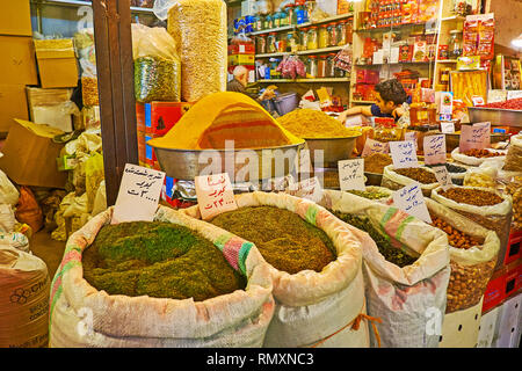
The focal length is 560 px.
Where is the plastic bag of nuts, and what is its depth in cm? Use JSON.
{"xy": [466, 257], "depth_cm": 179.3}
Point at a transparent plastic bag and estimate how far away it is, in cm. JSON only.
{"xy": [156, 65], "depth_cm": 253.5}
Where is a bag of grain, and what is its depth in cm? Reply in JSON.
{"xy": [159, 313], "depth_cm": 128.4}
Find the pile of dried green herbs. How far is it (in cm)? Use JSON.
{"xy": [158, 262], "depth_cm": 154.0}
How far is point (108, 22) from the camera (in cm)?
194.8
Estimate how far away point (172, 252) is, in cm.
158.8
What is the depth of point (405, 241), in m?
1.808
